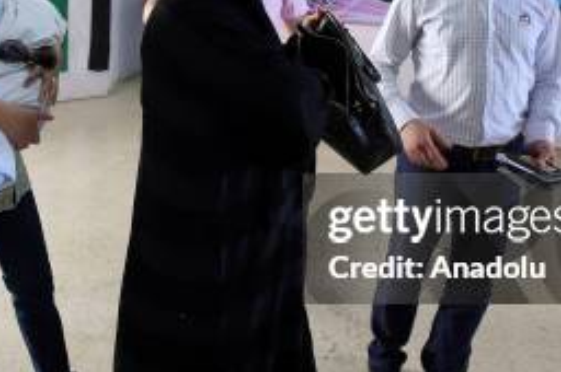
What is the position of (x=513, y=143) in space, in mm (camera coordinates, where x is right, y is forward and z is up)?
(601, 1749, 126)

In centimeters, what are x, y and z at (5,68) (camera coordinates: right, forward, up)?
(-54, 113, 23)

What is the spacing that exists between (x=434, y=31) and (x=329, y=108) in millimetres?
572

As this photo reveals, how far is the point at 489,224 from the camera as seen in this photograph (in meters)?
1.79

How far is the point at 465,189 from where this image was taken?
1738 millimetres

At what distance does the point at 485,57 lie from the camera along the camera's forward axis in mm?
1624

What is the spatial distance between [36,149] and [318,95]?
3.01 metres

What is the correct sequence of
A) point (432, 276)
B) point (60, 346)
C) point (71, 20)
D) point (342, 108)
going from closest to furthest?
point (342, 108) < point (60, 346) < point (432, 276) < point (71, 20)

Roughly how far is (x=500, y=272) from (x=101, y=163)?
2427 millimetres

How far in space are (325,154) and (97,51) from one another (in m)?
2.22

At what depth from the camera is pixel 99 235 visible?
9.01 feet

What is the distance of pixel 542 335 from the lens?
243 cm

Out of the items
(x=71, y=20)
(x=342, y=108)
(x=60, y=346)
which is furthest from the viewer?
(x=71, y=20)

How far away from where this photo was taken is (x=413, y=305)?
1.90m

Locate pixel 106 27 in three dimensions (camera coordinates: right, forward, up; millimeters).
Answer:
(-1519, 5092, 1383)

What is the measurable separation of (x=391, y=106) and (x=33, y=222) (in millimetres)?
974

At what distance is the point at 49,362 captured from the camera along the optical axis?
1628 millimetres

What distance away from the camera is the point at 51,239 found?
2639 millimetres

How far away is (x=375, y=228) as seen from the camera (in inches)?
73.5

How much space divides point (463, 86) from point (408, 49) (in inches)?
8.3

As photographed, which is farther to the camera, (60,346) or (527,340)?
(527,340)

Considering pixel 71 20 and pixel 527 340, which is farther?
pixel 71 20

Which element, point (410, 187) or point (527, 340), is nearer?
point (410, 187)
